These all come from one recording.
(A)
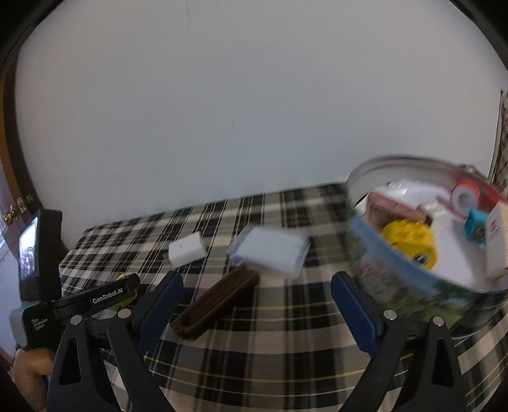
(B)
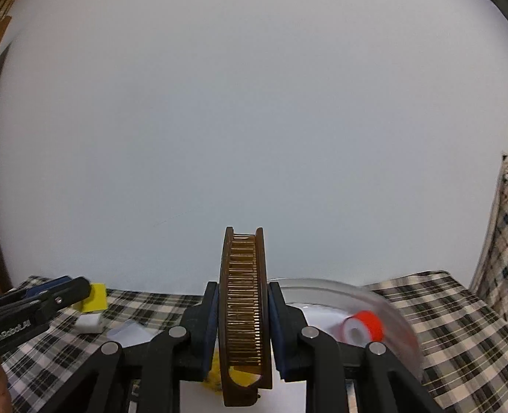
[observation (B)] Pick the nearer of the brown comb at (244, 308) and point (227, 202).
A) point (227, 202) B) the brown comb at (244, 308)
B
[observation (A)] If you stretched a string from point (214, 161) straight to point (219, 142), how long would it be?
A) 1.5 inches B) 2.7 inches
A
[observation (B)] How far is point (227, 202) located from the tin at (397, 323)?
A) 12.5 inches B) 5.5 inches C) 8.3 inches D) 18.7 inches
A
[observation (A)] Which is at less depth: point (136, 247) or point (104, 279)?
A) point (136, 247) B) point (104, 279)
B
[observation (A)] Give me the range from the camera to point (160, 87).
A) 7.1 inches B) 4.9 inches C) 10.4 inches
C
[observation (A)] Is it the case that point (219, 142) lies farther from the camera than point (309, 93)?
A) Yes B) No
A
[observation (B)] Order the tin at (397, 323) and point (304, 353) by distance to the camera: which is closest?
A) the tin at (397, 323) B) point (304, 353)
B
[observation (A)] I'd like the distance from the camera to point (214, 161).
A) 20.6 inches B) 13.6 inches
B
